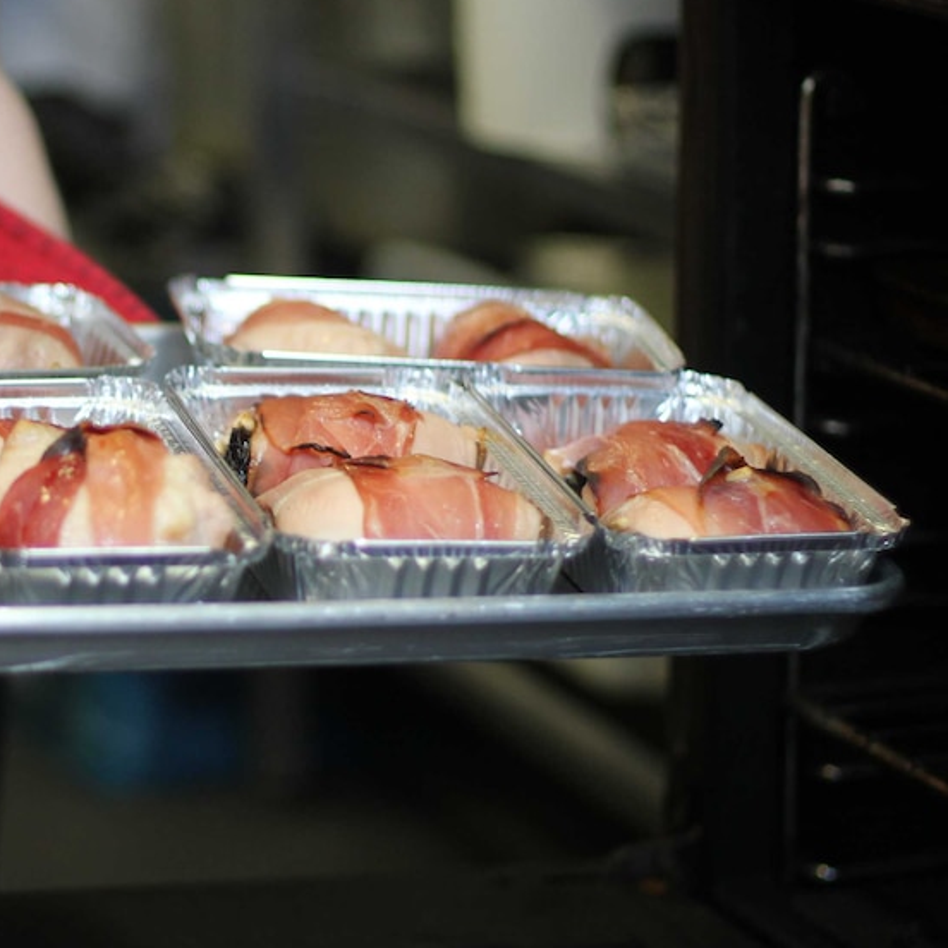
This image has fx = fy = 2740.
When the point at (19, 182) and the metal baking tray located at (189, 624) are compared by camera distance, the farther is the point at (19, 182).
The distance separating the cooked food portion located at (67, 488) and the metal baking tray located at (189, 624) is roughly 79mm.
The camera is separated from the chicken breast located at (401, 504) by 909mm.
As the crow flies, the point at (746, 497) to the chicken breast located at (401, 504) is 118mm.
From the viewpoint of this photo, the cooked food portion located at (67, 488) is 888mm away.
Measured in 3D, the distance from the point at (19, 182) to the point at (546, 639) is 453mm.
